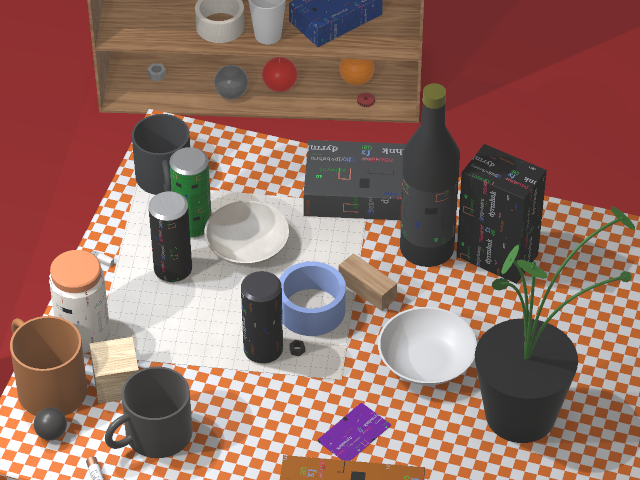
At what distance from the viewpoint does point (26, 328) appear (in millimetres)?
2940

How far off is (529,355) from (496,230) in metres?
0.25

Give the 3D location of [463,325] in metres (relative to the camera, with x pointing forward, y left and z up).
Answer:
(3.020, -0.192, -0.114)

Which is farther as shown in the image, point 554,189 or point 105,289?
point 554,189

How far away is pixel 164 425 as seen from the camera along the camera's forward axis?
112.69 inches

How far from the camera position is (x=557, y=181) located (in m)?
4.26

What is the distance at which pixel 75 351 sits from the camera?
9.742 feet

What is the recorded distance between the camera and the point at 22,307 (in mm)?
4059

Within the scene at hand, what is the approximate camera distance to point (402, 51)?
4.26 metres

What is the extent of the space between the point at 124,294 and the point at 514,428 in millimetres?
580

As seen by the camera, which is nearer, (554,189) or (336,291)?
(336,291)

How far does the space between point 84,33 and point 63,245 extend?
22.62 inches

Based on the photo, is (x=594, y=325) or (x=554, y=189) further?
(x=554, y=189)

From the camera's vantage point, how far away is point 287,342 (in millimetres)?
3039

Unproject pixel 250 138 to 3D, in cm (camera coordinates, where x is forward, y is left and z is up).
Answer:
(330.0, 10.2, 14.8)

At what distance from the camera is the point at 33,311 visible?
13.294ft

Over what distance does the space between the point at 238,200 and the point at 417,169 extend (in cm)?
33.1
